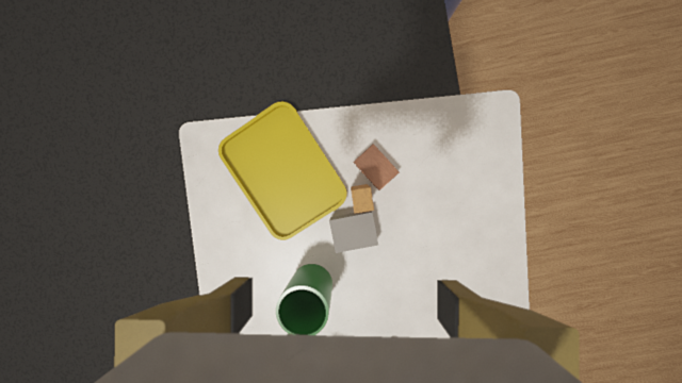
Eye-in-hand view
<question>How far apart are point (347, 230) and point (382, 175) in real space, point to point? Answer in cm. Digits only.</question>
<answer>8.6</answer>
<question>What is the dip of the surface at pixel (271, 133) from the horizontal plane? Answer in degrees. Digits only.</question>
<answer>0</answer>
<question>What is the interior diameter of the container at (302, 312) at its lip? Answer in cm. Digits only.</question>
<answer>5.6</answer>
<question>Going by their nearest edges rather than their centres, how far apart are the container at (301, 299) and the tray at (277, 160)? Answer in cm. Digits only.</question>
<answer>4.5</answer>
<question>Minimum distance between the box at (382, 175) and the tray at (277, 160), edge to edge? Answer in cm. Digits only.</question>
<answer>2.7</answer>
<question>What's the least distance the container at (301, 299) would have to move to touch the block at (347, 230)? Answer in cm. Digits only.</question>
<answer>3.4</answer>
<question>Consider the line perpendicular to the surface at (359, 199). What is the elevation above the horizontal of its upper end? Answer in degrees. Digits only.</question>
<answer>90</answer>
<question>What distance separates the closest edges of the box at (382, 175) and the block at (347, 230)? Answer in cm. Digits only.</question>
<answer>2.9</answer>
